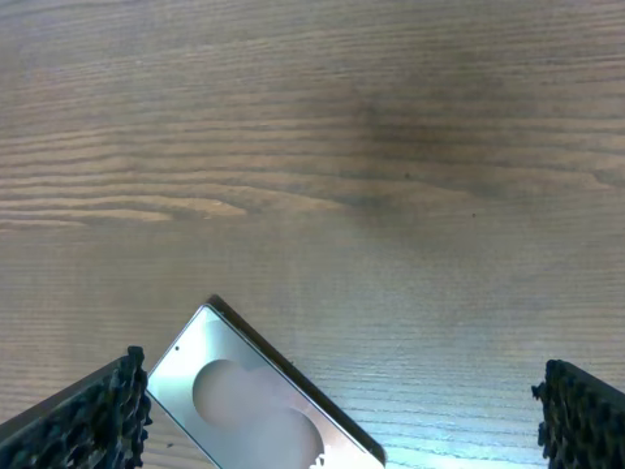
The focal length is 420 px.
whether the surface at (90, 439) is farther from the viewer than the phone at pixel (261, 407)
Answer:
nope
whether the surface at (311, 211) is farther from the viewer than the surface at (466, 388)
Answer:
yep
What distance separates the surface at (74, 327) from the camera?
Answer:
0.341 meters
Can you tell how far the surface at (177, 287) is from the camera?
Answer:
0.324 meters
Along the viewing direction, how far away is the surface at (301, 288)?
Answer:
0.299 meters
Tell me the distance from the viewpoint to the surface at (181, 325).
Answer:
0.318 meters
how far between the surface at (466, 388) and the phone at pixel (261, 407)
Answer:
0.135 meters
